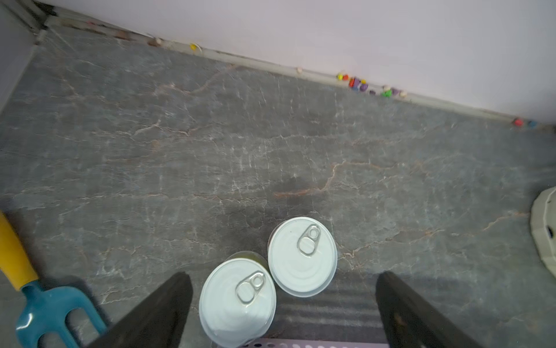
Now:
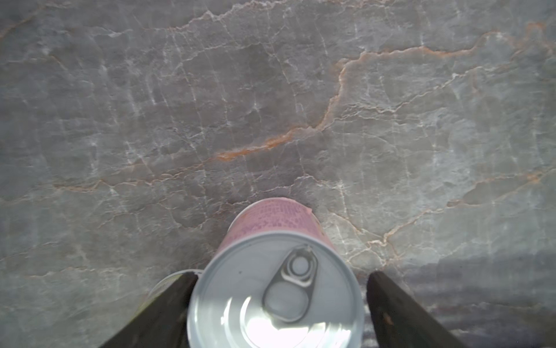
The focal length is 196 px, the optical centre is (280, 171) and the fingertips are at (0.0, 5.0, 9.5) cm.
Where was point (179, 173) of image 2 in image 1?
[254, 199]
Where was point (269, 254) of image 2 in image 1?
[302, 225]
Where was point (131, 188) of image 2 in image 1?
[229, 202]
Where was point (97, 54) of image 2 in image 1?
[231, 143]
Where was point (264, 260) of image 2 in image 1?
[300, 227]
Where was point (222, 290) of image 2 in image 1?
[284, 237]
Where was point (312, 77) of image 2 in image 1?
[321, 167]
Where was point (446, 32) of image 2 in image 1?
[380, 159]
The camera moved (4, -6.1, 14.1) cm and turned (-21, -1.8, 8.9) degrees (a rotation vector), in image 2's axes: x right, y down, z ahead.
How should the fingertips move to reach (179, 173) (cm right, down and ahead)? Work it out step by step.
In image 1: (254, 199)
Lens distortion: small
Without the rotation = (254, 199) rotated by (21, 1.8, -8.9) degrees = (259, 130)
Shift in x = 259 - 179 = 80 px
Pixels from centre = 259 - 280 = -21 px
Depth = (focal length × move right - pixels from centre × move ahead) / shift = (196 × 4 - (-21) × 14.1) / 80 = (784 - (-296.1)) / 80 = 1080.1 / 80 = 13.5 cm
Right of the camera = (x - centre x) × depth / focal length = (179 - 280) × 13.5 / 196 = -7.0 cm
Down from the camera = (y - centre y) × depth / focal length = (173 - 171) × 13.5 / 196 = 0.1 cm
From the fingertips = (right, down, depth) - fingertips = (-7.0, 0.1, 13.5) - (0.0, 5.0, 9.5) = (-7.0, -4.9, 4.0) cm
Would closing now pinch that exact spot? no
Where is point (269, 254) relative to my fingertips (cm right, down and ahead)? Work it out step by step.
In image 1: (302, 225)
Lens distortion: small
Without the rotation = (302, 225) rotated by (21, 1.8, -8.9) degrees = (310, 148)
Shift in y = 148 - 254 = -106 px
Pixels from centre = 148 - 171 = -23 px
Depth = (focal length × move down - pixels from centre × move ahead) / shift = (196 × (-6.1) - (-23) × 14.1) / (-106) = (-1195.6 - (-324.3)) / (-106) = -871.3 / (-106) = 8.2 cm
Right of the camera ≈ -0.5 cm
Down from the camera ≈ 3.3 cm
From the fingertips = (right, down, depth) - fingertips = (-0.5, 3.3, 8.2) - (0.0, 5.0, 9.5) = (-0.5, -1.7, -1.3) cm
Would closing now pinch that exact spot? no
